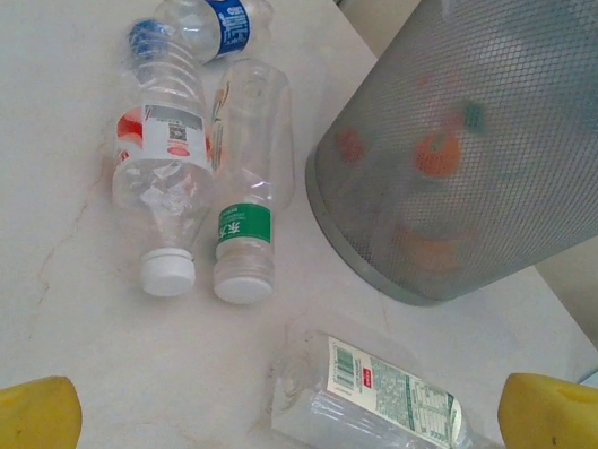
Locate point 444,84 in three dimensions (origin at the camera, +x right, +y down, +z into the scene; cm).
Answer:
(9.6, -9.3, 29.9)

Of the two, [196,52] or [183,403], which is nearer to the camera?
[183,403]

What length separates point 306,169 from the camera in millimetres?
444

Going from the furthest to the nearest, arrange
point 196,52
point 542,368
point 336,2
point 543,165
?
point 336,2 → point 542,368 → point 196,52 → point 543,165

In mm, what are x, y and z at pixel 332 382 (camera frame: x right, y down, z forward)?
(19, 89, 249)

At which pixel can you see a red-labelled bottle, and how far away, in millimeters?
[158, 183], 269 millimeters

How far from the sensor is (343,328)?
0.357m

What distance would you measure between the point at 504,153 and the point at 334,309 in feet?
0.564

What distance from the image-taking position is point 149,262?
257mm

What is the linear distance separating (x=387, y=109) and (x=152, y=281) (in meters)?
0.217

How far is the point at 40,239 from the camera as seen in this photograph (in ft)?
0.867

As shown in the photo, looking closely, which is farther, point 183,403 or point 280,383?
point 280,383

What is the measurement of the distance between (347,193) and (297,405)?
18.9 cm

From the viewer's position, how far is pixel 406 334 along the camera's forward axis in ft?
1.287

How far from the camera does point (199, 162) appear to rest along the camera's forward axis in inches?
11.26

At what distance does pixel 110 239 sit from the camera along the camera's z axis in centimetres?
28.9

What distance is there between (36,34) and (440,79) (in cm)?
31.5

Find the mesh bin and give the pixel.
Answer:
(484, 132)

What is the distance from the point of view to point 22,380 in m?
0.220
